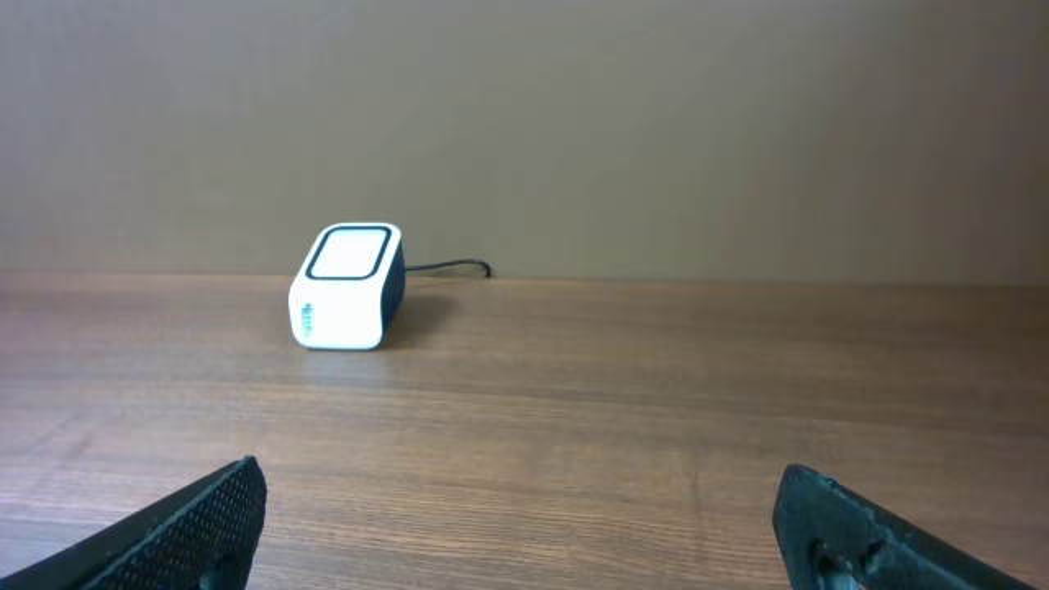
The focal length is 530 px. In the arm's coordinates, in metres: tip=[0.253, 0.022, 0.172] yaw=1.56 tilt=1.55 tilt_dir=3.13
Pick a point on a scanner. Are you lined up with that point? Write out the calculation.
Scanner: at (349, 285)
Where the gripper would land, going straight down: below the image
Offset right in the image ≈ -0.165 m
Offset up in the image ≈ 0.374 m
Image right, in the arm's axes = (cos(yaw), sin(yaw)) = (cos(1.56), sin(1.56)) = (0.011, 1.000)
Image up, in the arm's axes = (-sin(yaw), cos(yaw)) = (-1.000, 0.011)
Move = offset right × image right + offset up × image up = -0.165 × (0.011, 1.000) + 0.374 × (-1.000, 0.011) = (-0.376, -0.161) m
New position = tip + move = (0.253, 0.022) + (-0.376, -0.161) = (-0.123, -0.139) m
Distance to move = √((-0.376)² + (-0.161)²) = 0.409 m
Lined up (within 0.02 m)? 0.409 ≥ 0.02, so no
